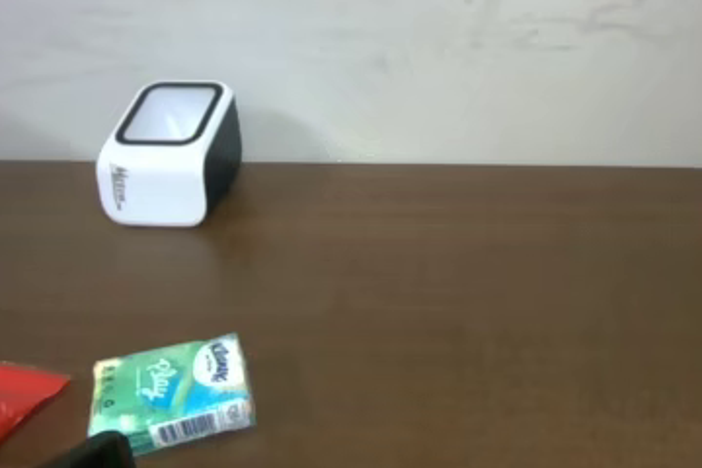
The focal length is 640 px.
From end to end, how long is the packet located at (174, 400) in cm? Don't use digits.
Seven centimetres
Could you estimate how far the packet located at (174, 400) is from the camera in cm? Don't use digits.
Thirty-one centimetres
